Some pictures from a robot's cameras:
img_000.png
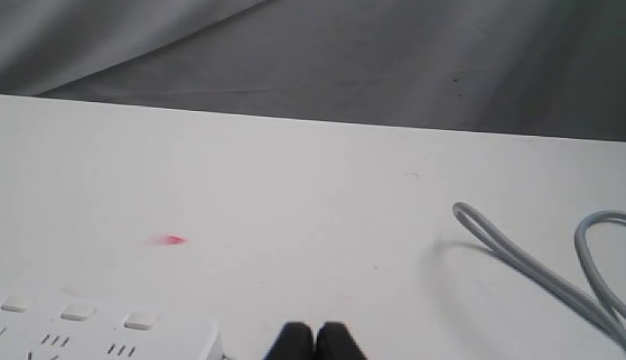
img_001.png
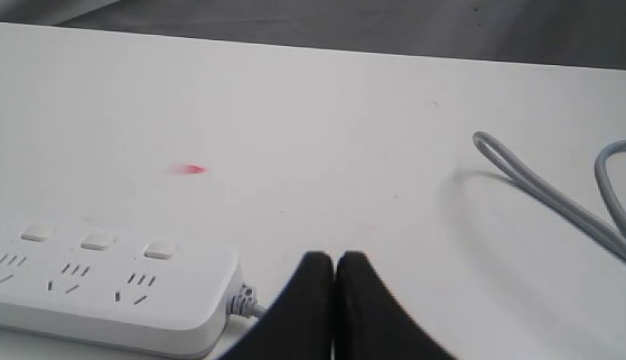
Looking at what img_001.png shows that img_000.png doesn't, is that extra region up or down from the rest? down
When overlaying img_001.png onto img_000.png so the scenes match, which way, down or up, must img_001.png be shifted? down
